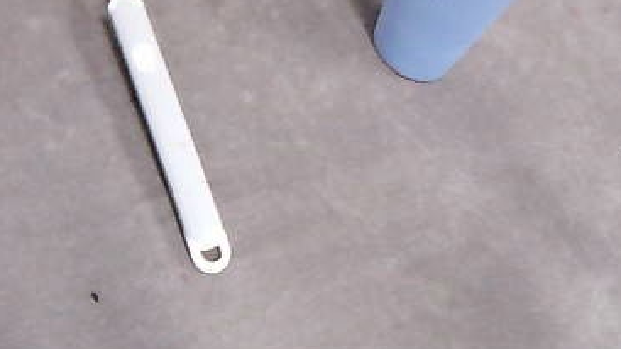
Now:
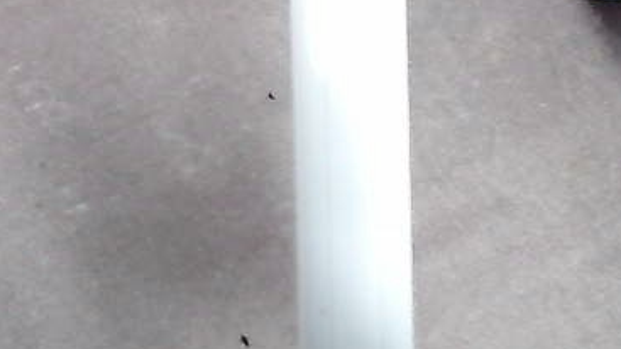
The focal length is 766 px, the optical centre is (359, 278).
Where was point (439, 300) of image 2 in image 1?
[276, 282]
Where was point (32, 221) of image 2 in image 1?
out of view
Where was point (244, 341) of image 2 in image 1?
[94, 297]
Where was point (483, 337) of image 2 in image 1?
[313, 316]
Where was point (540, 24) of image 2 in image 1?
[365, 87]
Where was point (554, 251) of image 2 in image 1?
[373, 256]
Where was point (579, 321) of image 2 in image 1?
[392, 311]
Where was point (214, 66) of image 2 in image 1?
[83, 67]
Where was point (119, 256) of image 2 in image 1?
out of view
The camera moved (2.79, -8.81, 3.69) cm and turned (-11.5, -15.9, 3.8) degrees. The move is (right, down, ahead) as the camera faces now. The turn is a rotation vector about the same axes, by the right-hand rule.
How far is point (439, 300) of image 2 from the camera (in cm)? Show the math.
Same point in image 1: (276, 282)
Lens distortion: small
With the camera's turn undone = (276, 282) rotated by (11.5, 15.9, -3.8) degrees = (486, 123)
Disparity in y = 123 - 300 = -177 px
Pixels from centre = 123 - 278 = -155 px
Depth = (focal length * move down - pixels from centre * move ahead) / disparity = (766 * (-8.81) - (-155) * 3.69) / (-177) = (-6748.46 - (-571.95)) / (-177) = -6176.51 / (-177) = 34.9 cm
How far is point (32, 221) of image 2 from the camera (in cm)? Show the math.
Same point in image 1: out of view, so can't triangulate
Depth by eye: about 34.3 cm
